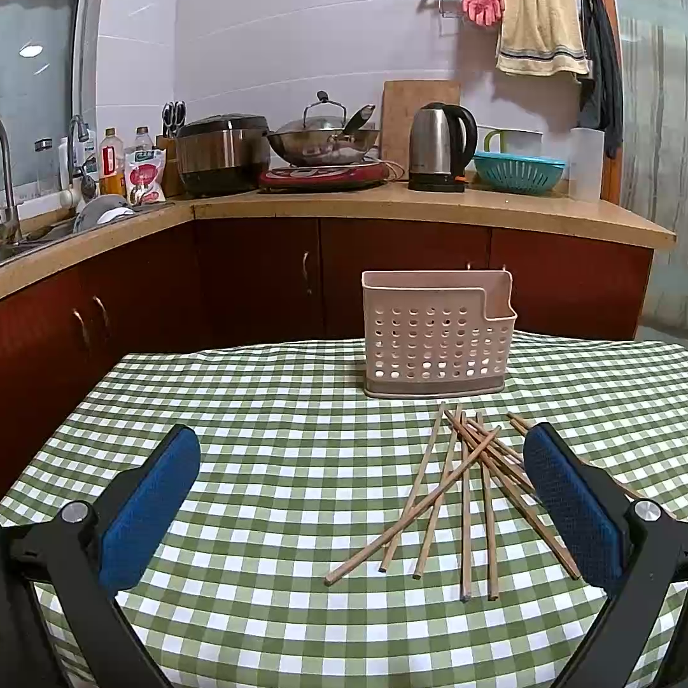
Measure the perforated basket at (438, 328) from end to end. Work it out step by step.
Real span ≈ 17.7 cm
Edges: (365, 334), (511, 333)
Span in the image = √((511 - 365)² + (334 - 333)²) = 146 px
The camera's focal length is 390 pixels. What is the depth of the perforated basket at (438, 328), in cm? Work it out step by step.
Distance = focal length × real span / span in the image = 390 × 17.7 / 146 = 47.3 cm
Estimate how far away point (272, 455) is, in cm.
38.5
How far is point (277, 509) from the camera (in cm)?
32.0
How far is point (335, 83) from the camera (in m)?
1.205
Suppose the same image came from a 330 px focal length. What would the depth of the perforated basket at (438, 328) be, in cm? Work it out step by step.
Distance = focal length × real span / span in the image = 330 × 17.7 / 146 = 40.0 cm
